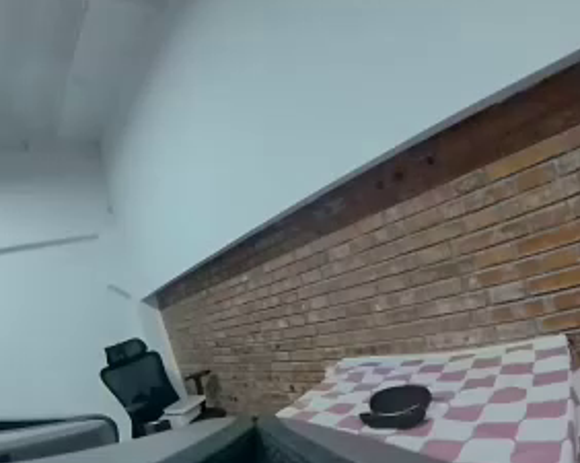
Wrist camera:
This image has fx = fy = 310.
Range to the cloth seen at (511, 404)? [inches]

Roughly 20.5 in.

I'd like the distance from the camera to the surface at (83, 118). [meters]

Close to 2.487 m.

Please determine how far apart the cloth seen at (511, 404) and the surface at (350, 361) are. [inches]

~29.4 in

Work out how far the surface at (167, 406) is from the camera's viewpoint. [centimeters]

Its depth is about 198.9 cm.

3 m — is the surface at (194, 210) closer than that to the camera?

Yes

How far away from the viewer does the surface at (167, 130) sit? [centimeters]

Roughly 181.6 cm from the viewpoint.

